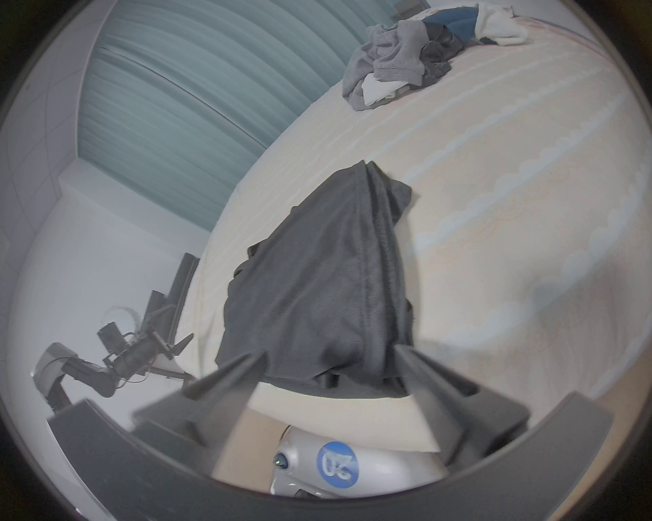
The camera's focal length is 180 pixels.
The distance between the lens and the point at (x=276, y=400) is 6 in.
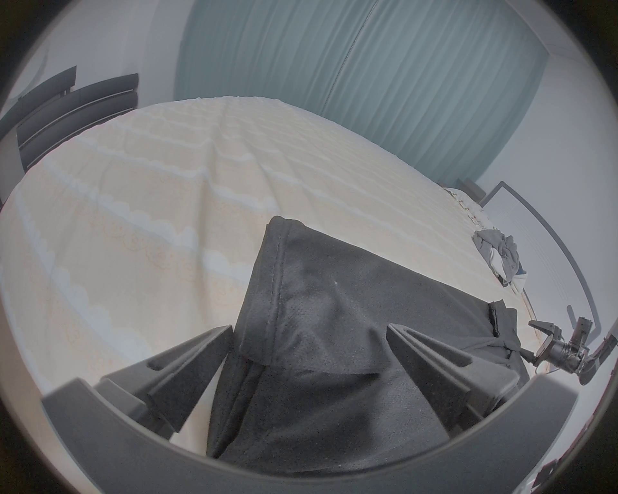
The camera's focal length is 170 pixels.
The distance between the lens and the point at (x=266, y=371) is 3 in.
